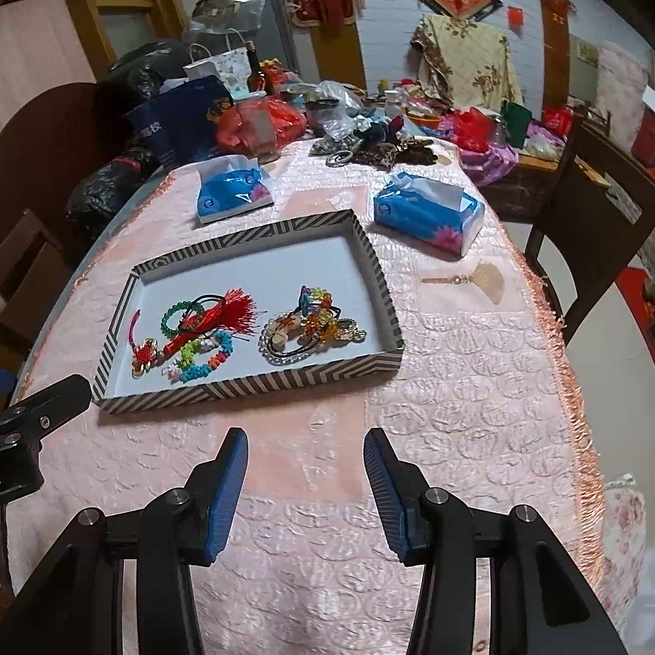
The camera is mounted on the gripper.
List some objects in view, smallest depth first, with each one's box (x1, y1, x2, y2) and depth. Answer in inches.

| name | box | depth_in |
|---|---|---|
| striped shallow box | [92, 210, 404, 414] | 10.2 |
| colorful beaded bracelet | [167, 331, 233, 382] | 12.4 |
| blue tissue pack | [374, 172, 485, 257] | 12.6 |
| blue tissue pack | [197, 155, 274, 224] | 17.9 |
| red plastic bag | [216, 97, 307, 157] | 23.5 |
| navy blue paper bag | [127, 76, 232, 165] | 25.0 |
| black plastic bag | [65, 146, 158, 244] | 27.4 |
| red plastic bag | [453, 107, 492, 154] | 44.3 |

